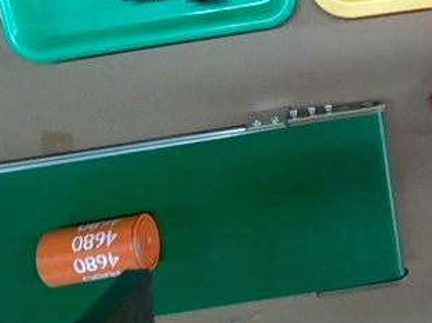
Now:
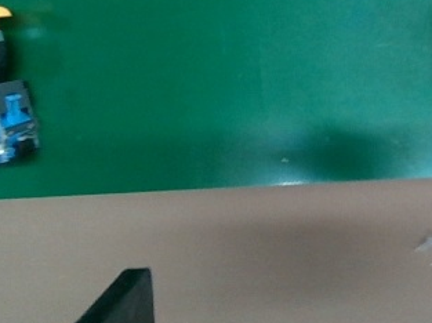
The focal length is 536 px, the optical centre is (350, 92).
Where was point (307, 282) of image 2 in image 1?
out of view
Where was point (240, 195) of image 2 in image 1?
hidden
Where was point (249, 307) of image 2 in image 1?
out of view
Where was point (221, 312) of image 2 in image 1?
out of view
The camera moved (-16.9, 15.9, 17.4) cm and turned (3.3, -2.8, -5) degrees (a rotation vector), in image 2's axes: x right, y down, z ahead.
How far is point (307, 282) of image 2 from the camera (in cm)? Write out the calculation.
Match in image 1: out of view, so can't triangulate
Estimated depth ≈ 36.5 cm
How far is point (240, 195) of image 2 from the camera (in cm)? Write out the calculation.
Match in image 1: hidden, so can't triangulate
Estimated depth ≈ 35.7 cm
